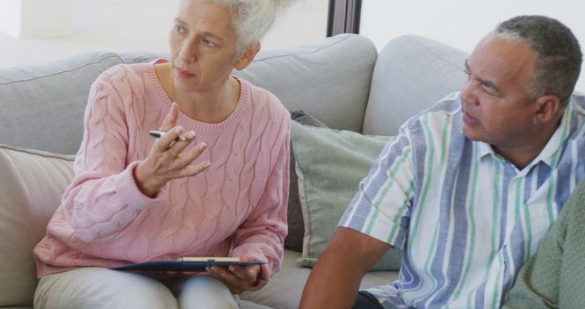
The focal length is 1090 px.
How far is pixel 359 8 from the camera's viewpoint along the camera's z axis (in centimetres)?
524

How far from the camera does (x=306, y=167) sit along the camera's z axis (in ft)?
9.53

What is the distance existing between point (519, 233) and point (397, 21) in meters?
2.93

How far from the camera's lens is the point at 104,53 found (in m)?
2.86

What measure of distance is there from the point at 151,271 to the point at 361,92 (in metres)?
1.39

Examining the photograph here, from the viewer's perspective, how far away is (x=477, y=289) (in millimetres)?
2275

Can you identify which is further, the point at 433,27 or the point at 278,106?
the point at 433,27

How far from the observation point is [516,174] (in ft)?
7.38

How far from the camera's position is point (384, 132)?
10.9 feet

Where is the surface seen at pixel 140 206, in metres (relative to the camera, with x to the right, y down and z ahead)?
(-0.29, 0.10, 2.10)

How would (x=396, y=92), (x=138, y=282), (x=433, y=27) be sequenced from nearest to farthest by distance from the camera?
(x=138, y=282) → (x=396, y=92) → (x=433, y=27)

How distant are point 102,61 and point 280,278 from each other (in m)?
0.73

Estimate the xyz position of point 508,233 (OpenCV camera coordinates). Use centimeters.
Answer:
(44, 16, 226)

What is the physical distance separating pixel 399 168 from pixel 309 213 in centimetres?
64

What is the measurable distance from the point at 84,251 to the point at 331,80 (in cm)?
127

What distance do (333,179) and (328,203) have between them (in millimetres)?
68

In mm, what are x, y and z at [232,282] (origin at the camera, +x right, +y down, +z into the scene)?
(-125, 264, 2252)

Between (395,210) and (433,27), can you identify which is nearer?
(395,210)

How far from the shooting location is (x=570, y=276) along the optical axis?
212 cm

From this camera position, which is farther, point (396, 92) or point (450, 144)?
point (396, 92)

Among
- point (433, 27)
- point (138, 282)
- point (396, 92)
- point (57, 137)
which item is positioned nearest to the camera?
point (138, 282)

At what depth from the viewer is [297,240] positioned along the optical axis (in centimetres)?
295

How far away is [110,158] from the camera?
2.24 metres
